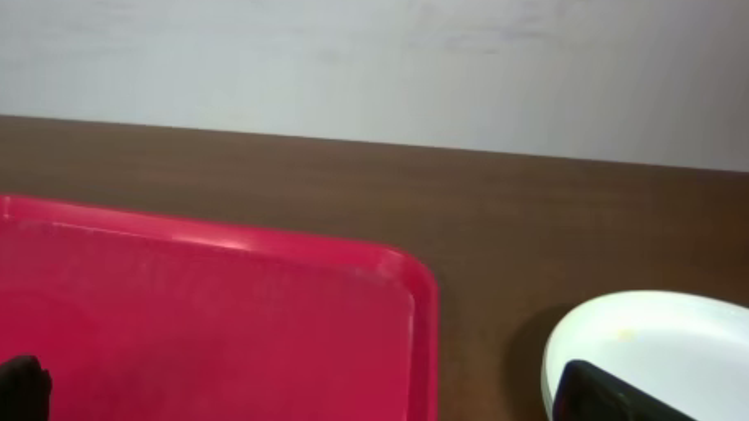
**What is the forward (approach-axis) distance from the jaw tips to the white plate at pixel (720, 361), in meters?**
0.177

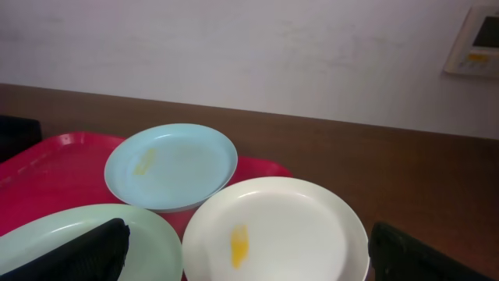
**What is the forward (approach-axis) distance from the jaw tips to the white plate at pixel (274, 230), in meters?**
0.146

